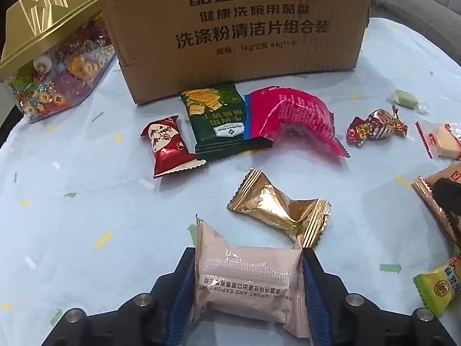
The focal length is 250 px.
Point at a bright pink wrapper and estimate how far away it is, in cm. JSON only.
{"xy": [272, 108], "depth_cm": 14.5}
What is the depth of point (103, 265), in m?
0.13
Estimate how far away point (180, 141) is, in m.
0.16
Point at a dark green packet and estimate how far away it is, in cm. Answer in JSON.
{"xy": [216, 110], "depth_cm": 17.7}
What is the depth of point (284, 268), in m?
0.10
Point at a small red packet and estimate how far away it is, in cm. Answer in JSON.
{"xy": [172, 154], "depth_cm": 15.1}
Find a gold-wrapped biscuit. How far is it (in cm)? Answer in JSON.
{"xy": [256, 197], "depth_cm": 14.1}
